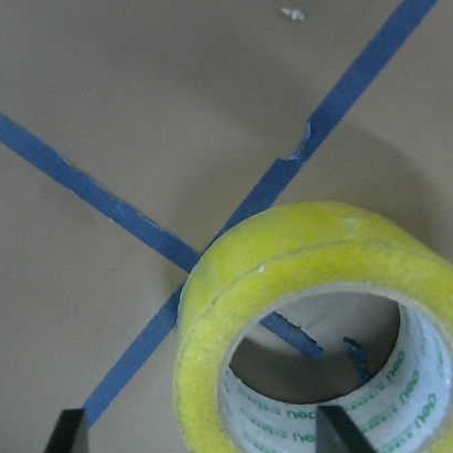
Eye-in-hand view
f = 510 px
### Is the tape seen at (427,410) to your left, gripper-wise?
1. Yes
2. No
2

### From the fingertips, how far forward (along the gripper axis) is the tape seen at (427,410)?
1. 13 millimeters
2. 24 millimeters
2

